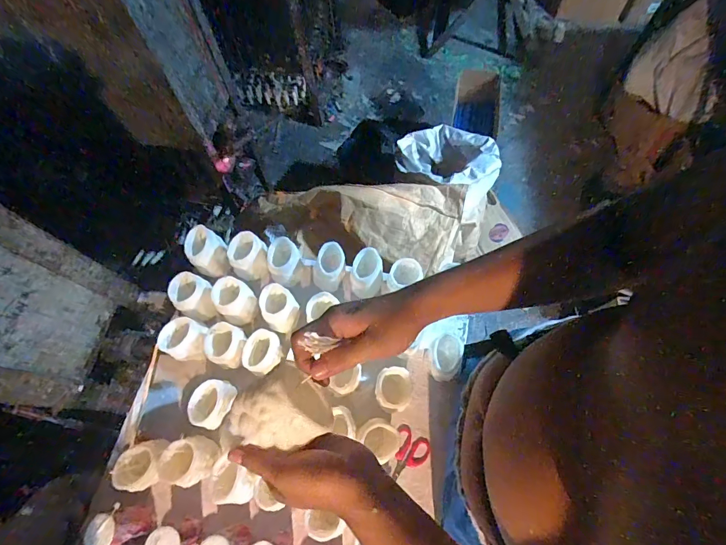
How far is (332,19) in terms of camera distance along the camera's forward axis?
1.684m

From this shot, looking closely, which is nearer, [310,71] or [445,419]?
[445,419]

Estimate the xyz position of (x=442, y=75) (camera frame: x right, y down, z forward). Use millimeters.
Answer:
(427, -1049, 2020)

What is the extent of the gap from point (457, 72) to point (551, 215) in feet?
3.093

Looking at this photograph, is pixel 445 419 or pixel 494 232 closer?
pixel 445 419

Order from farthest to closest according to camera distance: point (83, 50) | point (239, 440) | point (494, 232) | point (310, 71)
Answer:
point (310, 71), point (494, 232), point (83, 50), point (239, 440)

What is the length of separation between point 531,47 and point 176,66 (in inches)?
78.07

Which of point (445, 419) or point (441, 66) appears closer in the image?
point (445, 419)

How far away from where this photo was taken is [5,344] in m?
0.555

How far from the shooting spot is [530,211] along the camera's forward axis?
170.5 centimetres

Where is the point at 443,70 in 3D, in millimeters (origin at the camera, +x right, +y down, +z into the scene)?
(432, -1077, 2019)

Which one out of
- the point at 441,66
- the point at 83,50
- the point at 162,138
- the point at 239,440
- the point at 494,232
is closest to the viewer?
the point at 239,440

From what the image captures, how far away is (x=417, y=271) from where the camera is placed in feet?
2.401

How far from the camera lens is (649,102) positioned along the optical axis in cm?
170.0

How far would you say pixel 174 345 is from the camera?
704 millimetres

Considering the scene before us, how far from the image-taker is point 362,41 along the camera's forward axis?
1.844m

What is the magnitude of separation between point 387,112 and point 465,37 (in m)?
0.602

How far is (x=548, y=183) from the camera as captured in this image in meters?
1.796

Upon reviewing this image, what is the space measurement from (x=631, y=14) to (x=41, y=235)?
2.515m

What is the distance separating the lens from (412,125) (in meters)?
2.025

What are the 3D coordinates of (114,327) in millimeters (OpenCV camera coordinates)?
(-483, 107, 743)

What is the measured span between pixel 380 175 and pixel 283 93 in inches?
24.80

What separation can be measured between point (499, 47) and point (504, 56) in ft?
0.293
